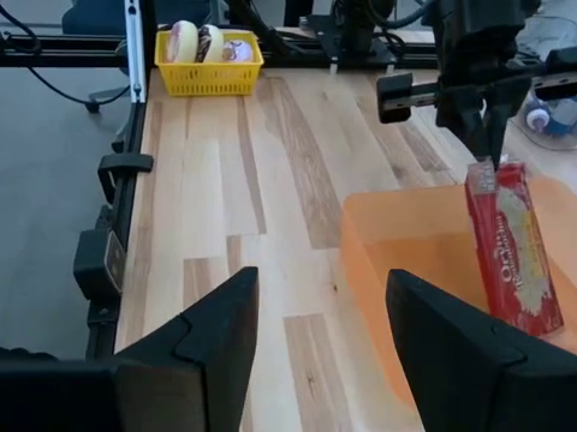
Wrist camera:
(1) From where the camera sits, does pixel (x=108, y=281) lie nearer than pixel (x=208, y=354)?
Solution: No.
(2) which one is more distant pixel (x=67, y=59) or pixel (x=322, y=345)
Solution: pixel (x=67, y=59)
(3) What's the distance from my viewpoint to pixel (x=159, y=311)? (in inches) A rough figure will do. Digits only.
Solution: 13
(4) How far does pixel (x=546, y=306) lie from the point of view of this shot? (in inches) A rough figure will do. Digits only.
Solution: 14
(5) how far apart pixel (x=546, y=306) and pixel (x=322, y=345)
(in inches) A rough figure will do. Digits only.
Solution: 8
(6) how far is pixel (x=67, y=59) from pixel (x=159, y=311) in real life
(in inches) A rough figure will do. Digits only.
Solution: 20
